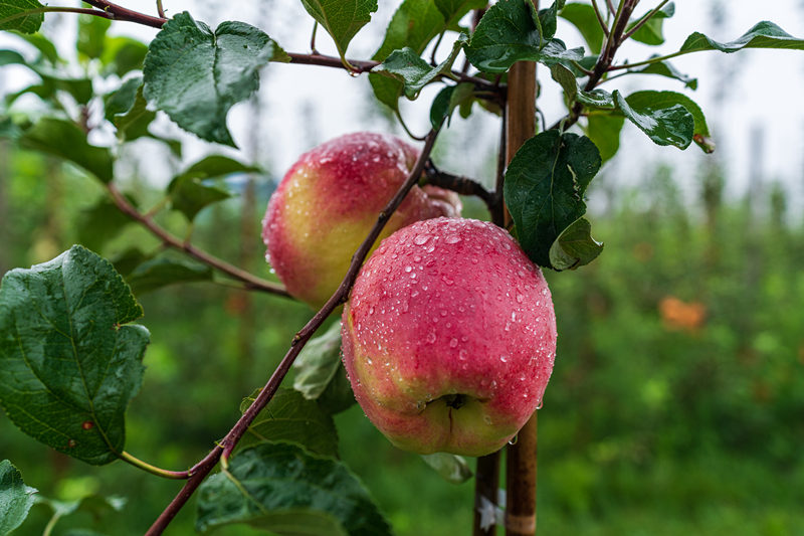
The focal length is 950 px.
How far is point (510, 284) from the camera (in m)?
0.313
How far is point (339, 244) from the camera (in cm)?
37.9
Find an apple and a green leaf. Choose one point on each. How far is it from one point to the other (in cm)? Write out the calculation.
Apple: at (448, 338), depth: about 30.3 cm
Green leaf: at (288, 496), depth: about 29.2 cm
Gap in the image plane: about 6.9 cm
Depth gap = 30.3 - 29.2 = 1.1 cm
Total distance = sqrt(gap in the image plane^2 + depth gap^2) = sqrt(6.9^2 + 1.1^2) = 7.0 cm
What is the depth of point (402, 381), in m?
0.309
